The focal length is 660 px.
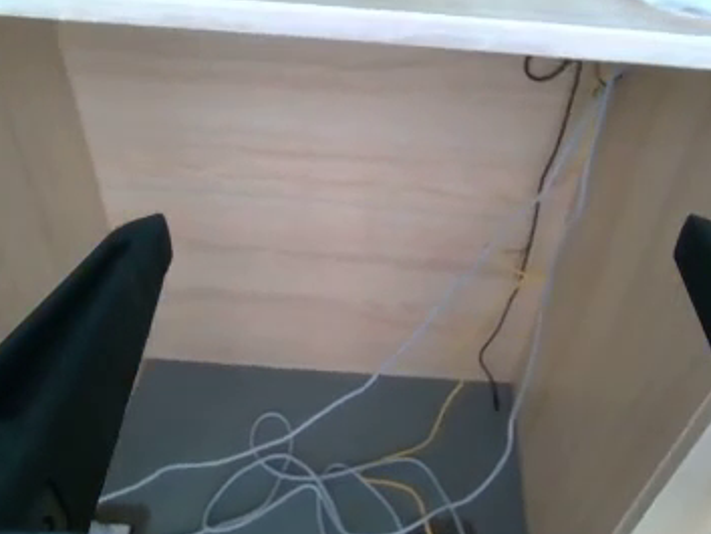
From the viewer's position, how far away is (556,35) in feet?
1.029

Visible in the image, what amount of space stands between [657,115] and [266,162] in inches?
21.15

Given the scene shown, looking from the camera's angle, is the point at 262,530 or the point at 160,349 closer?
the point at 262,530

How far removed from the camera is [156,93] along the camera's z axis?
36.42 inches

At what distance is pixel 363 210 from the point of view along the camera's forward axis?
1.036 m

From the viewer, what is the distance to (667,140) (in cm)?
68.4

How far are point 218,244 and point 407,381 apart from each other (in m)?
0.449

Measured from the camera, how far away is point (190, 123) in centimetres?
95.4

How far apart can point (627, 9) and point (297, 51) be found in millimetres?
589

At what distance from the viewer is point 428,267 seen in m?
1.106

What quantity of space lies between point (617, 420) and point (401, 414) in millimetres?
526

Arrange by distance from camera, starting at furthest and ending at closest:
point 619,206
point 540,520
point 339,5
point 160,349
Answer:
point 160,349 → point 540,520 → point 619,206 → point 339,5

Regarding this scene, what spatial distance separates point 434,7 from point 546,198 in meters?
0.703

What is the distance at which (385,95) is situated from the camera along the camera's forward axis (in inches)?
35.35

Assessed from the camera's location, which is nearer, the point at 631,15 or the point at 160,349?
the point at 631,15

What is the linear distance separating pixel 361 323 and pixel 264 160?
0.375 metres

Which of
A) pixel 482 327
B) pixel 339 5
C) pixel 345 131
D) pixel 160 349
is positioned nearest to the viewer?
pixel 339 5

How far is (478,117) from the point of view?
0.910 m

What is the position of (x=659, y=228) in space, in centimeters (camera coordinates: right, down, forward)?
(32.3, -4.0, 68.9)

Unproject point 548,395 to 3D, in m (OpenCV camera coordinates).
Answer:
(0.307, 0.203, 1.039)

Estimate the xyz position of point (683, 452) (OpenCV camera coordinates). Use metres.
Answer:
(0.310, 0.174, 0.614)

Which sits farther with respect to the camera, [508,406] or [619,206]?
[508,406]

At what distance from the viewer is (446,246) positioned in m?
1.075
